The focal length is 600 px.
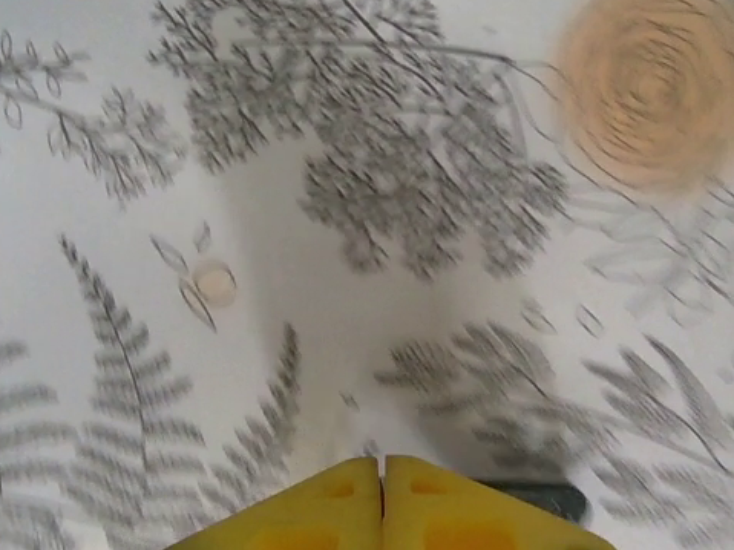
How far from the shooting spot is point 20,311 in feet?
0.355

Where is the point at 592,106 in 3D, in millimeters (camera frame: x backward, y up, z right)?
(-111, 32, 43)

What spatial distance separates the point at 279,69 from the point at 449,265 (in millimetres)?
47

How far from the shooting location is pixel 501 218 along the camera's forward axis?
113mm

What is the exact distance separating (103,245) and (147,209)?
0.010 meters

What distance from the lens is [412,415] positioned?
116mm

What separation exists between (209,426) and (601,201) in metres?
0.086

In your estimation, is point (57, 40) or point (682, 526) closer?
point (57, 40)

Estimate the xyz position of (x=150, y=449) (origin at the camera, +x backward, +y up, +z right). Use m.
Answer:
(-0.113, -0.033, -0.041)

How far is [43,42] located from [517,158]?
3.42 inches

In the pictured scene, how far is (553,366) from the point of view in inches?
4.62

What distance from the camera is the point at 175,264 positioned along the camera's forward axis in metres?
0.109

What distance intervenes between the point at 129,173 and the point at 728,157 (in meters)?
0.113

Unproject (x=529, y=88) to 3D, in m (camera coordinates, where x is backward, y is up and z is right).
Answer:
(-0.110, 0.035, 0.030)

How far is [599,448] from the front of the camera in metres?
0.120

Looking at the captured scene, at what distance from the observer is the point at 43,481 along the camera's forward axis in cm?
11.3

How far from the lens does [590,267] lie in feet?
0.378

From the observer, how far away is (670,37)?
0.111m

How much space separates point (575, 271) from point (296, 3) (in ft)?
0.236
